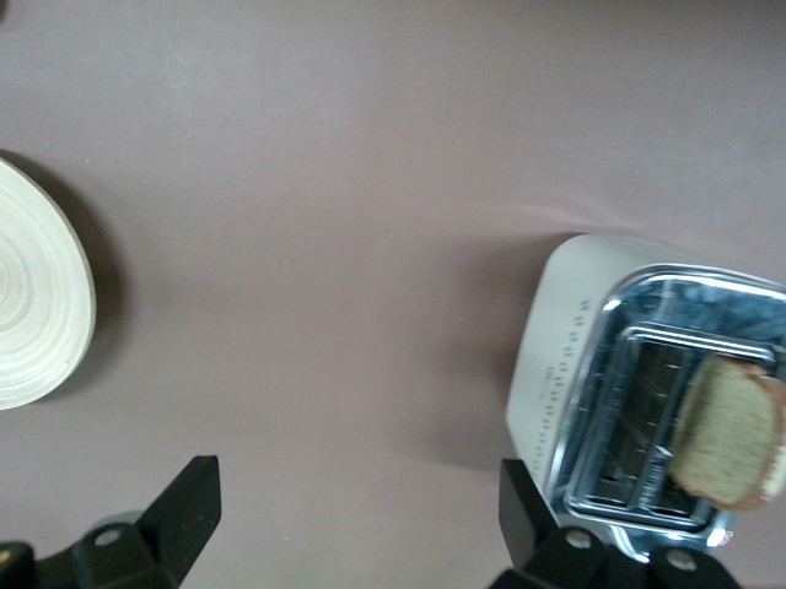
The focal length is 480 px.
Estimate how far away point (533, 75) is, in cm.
46.1
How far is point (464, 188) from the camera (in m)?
0.49
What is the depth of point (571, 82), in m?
0.46
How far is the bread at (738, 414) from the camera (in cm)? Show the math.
Actual size ~ 10.7 cm
Opposite edges: (718, 508), (750, 363)
Size in pixels = sqrt((750 - 718)**2 + (508 - 363)**2) = 148 px
Depth = focal length * actual size / size in pixels = 480 * 10.7 / 148 = 34.7 cm
